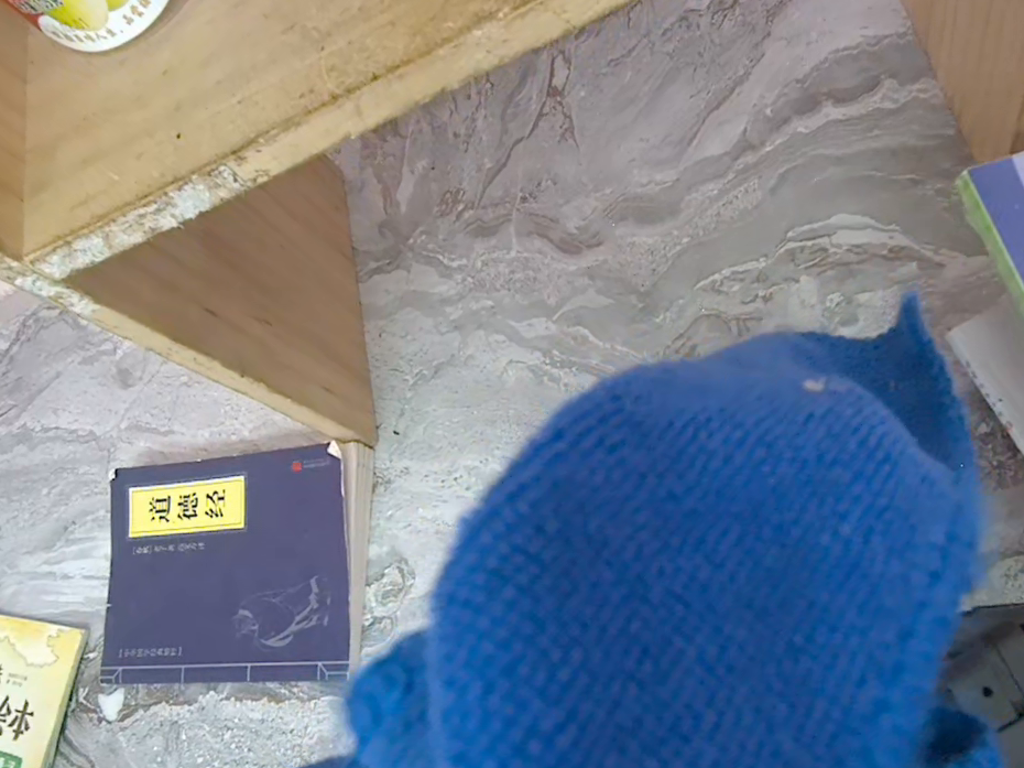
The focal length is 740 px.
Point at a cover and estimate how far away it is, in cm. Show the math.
Location: (226, 596)
Opposite edges: (220, 459), (228, 681)
Size in pixels = √((228 - 220)² + (681 - 459)²) = 222 px
Physical size ≈ 13.2 cm
Depth = focal length × physical size / size in pixels = 740 × 13.2 / 222 = 44.0 cm
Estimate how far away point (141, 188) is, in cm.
26.3
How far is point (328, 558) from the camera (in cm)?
44.5
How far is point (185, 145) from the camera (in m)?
0.261
